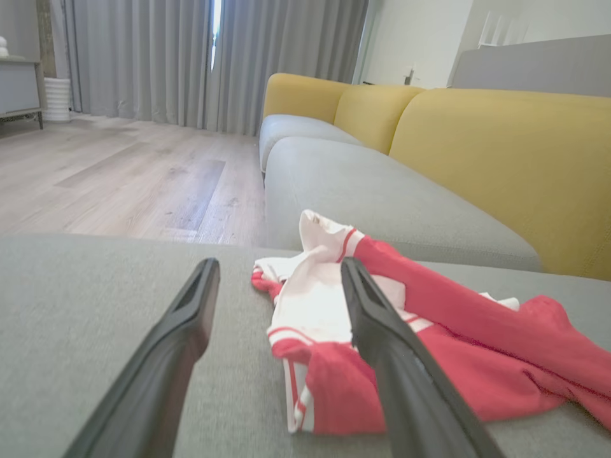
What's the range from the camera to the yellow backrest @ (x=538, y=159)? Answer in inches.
Approximately 32 in
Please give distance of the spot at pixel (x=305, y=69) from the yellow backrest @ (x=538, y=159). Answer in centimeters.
Approximately 300 cm
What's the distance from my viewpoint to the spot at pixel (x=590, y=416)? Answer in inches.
Approximately 9 in
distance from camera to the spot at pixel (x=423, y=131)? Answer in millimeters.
Approximately 1386 mm
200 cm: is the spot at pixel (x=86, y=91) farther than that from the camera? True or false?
True
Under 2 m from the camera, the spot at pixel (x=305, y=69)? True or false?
False
